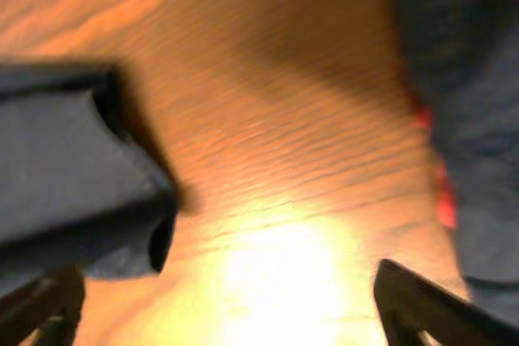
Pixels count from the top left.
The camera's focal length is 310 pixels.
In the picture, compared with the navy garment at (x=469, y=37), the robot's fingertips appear lower.
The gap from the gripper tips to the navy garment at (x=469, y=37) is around 15.2 centimeters.
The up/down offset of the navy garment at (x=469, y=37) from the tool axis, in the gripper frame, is 6.8 centimeters up.
